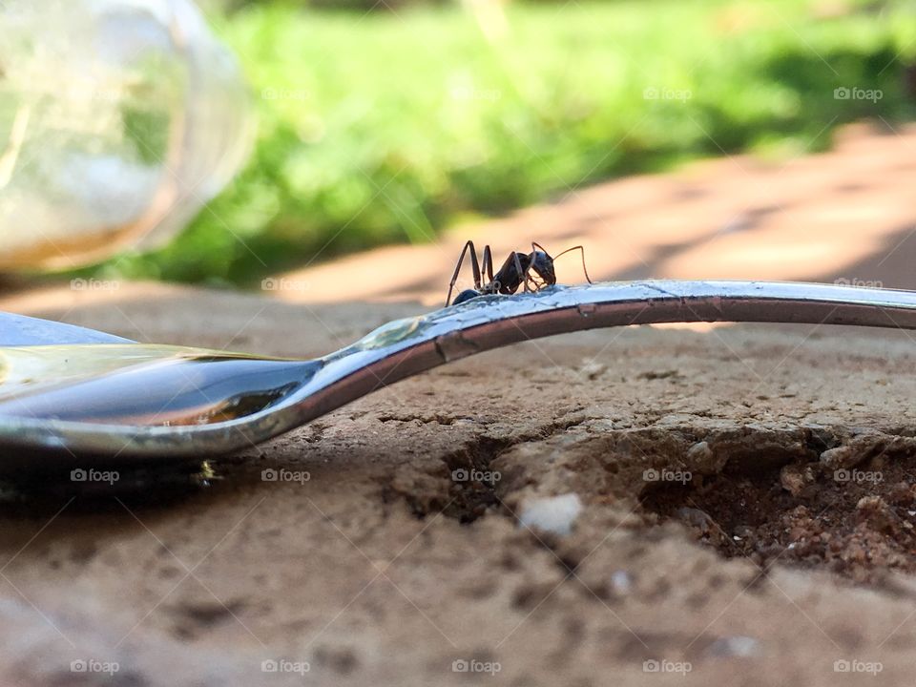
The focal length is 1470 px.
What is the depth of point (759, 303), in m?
0.109
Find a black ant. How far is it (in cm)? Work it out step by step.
Position in the image: (509, 272)
Edges: (449, 283), (583, 260)
Apparent span = sqrt((583 - 449)**2 + (283 - 260)**2) = 136 px
Actual span ~ 1.2 cm
Distance from the camera = focal length * actual span / apparent span = 1470 * 1.2 / 136 = 13.0 cm
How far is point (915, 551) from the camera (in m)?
0.100
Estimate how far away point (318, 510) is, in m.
0.102
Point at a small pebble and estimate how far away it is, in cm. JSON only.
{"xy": [551, 513], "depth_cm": 10.0}
